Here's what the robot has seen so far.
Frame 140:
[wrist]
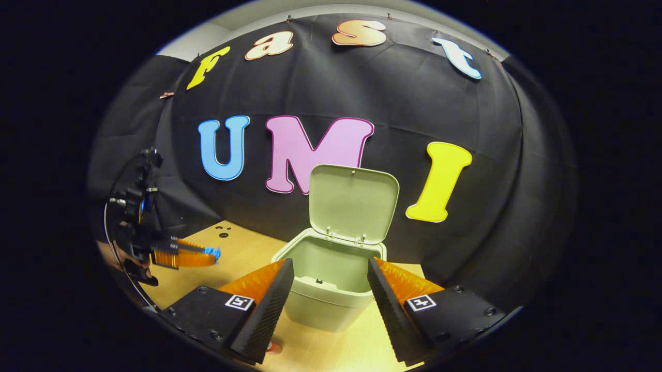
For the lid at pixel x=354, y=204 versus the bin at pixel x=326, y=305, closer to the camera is the bin.
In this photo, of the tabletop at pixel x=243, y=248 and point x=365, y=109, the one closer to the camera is point x=365, y=109.
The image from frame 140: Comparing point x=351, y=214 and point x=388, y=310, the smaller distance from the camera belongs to point x=388, y=310.
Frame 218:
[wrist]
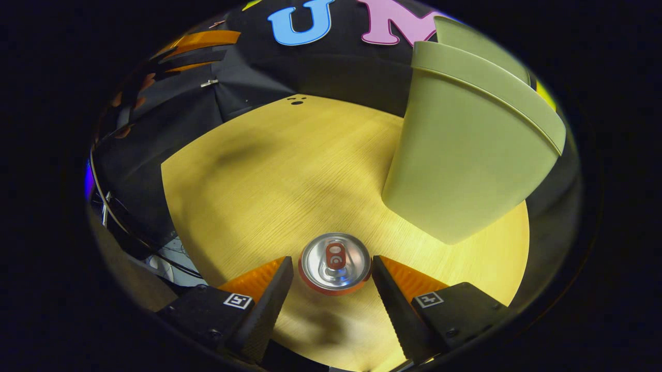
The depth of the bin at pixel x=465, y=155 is 12.6 cm.
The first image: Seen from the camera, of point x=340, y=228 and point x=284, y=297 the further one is point x=340, y=228.
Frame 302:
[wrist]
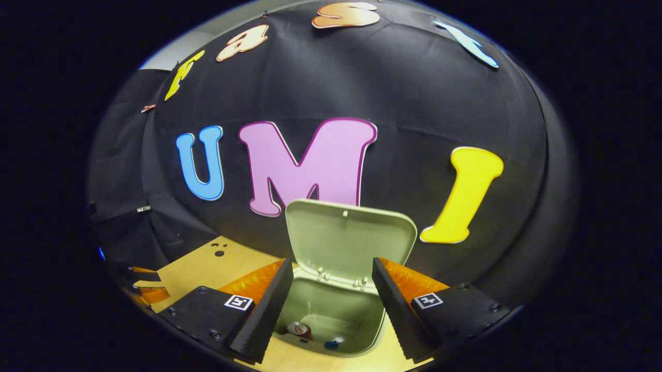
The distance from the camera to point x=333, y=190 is 37.4 cm.
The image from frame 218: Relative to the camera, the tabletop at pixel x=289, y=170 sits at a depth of 33.0 cm.
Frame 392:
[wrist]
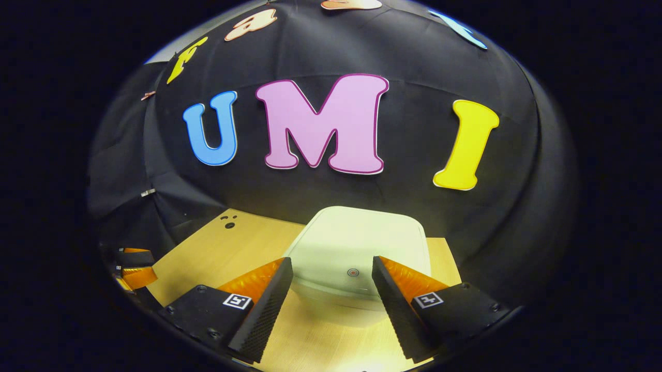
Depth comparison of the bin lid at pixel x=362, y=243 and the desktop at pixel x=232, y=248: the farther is the desktop.
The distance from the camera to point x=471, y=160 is 31.6 cm.
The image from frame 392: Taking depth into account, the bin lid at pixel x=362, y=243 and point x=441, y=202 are 35.3 cm apart.
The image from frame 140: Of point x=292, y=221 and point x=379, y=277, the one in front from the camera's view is point x=379, y=277.
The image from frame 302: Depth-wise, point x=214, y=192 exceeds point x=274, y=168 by 9.6 cm.
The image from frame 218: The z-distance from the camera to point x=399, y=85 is 38.9 cm.
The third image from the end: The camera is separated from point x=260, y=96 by 68.9 cm.
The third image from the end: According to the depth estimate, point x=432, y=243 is 22.2 cm from the camera.
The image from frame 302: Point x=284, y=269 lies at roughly 11.9 cm from the camera.
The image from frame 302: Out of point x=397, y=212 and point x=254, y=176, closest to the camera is point x=397, y=212.
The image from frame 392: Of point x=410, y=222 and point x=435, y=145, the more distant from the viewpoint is point x=435, y=145.
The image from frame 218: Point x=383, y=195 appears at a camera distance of 27.4 cm.
